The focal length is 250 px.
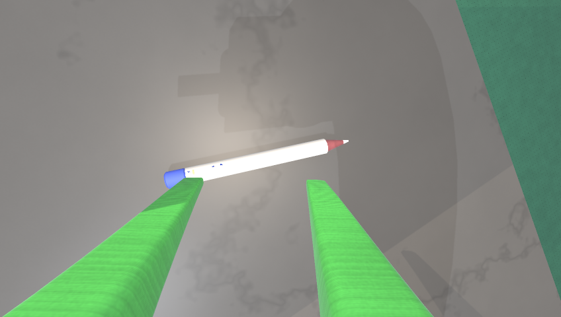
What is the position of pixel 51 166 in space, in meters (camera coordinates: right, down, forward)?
(-0.132, 0.004, 0.142)

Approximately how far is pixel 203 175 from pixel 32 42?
118mm

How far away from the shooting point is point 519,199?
22.5 centimetres

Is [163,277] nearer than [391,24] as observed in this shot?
Yes

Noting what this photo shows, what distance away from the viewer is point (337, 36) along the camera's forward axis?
0.177 m

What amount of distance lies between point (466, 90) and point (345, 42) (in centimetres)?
11.4

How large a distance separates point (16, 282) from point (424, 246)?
27.8cm

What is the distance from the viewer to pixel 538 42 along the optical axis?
56.14 inches

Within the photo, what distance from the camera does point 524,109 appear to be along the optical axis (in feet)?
4.689

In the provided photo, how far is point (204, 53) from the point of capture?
0.157 metres

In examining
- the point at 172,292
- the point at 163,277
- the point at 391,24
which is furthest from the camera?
the point at 391,24

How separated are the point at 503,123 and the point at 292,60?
1.767 m

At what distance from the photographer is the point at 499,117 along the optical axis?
4.560 feet

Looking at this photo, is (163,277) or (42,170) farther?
(42,170)

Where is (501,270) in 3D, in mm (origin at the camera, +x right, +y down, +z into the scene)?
(202, 103, 225)

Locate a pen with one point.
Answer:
(252, 161)

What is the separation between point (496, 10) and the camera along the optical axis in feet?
4.411

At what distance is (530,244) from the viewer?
0.760 ft
